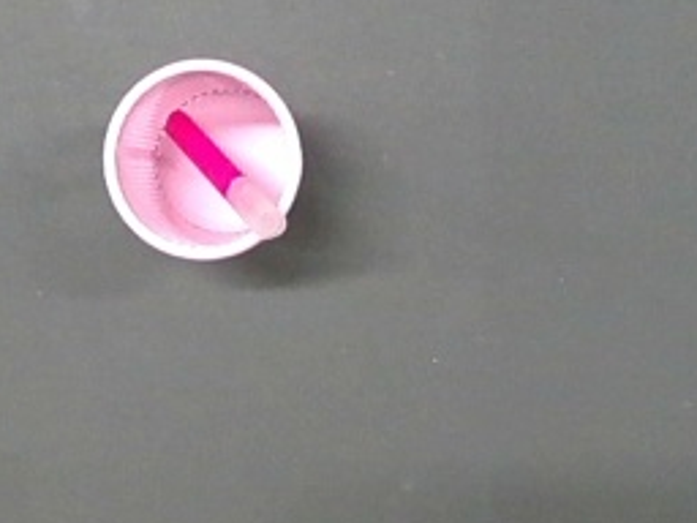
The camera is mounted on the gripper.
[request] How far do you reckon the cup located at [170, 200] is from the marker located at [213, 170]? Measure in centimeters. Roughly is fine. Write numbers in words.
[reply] five centimetres
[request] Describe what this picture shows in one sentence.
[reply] A white-rimmed cup with a pink interior sits on a plain grey surface, holding a bright pink, marker-like object with a pale end.
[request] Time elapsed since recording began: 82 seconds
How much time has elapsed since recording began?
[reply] 82 seconds
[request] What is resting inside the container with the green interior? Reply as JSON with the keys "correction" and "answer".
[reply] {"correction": "The container's interior is pink, not green.", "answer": "a pink marker-like object"}
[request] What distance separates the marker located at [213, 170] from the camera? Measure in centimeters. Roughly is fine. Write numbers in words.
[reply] fifty centimetres
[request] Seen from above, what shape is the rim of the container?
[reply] Round, like a circle
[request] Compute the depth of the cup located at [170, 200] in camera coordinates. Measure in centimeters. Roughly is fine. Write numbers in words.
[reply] fifty-three centimetres
